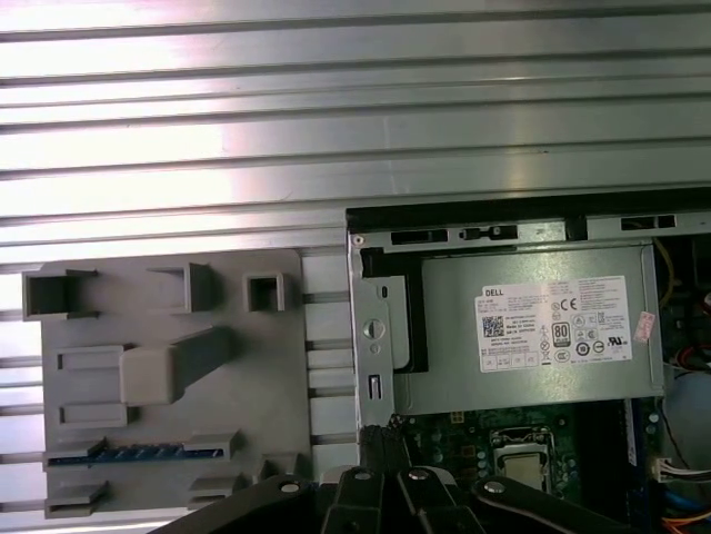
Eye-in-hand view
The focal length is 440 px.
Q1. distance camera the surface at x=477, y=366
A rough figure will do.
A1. The surface at x=477, y=366 sits about 217 millimeters away.

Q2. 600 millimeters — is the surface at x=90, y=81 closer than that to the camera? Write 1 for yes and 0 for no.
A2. 1

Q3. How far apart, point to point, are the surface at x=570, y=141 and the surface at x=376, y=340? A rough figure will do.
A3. About 292 millimeters, straight-line.

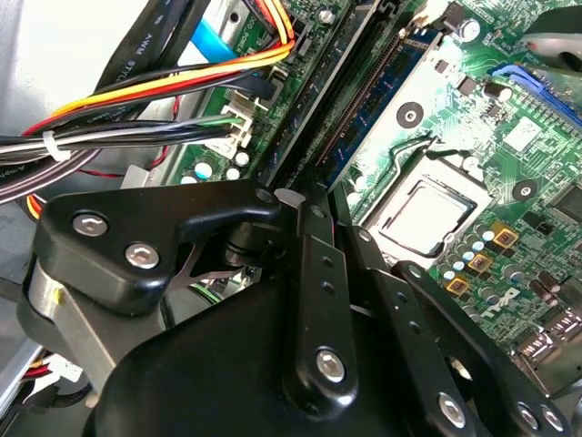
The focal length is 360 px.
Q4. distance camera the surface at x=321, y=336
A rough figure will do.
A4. The surface at x=321, y=336 sits about 71 millimeters away.

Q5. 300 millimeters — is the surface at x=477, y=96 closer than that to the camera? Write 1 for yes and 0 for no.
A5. 1

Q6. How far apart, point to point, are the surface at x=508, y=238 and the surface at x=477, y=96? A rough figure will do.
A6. About 78 millimeters, straight-line.

